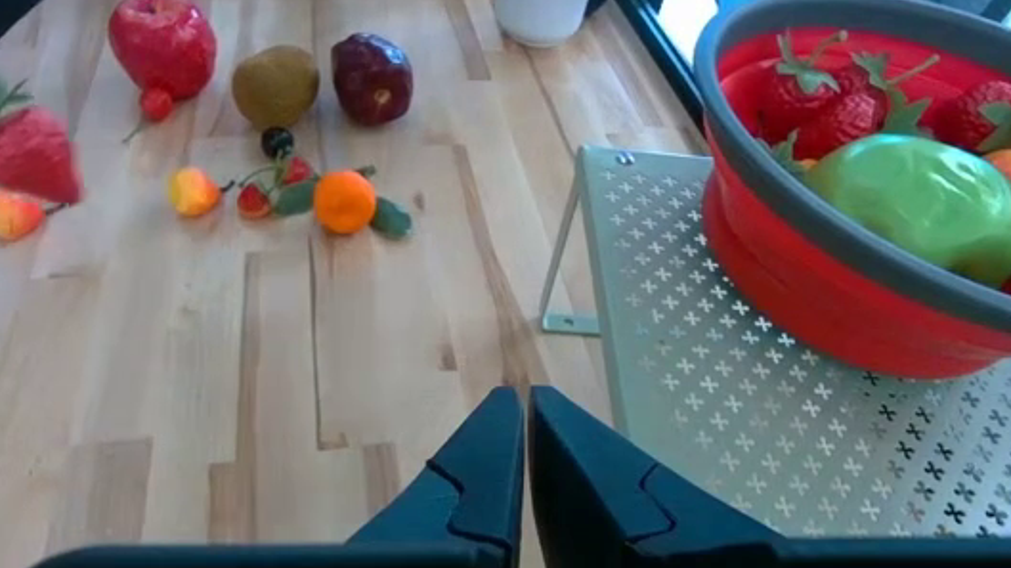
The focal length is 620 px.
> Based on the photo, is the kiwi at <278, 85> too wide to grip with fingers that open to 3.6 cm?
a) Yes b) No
a)
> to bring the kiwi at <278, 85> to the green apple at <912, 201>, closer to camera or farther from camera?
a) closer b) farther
a)
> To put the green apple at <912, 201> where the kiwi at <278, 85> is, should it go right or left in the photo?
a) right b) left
b)
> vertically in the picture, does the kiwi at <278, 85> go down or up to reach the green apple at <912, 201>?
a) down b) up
a)
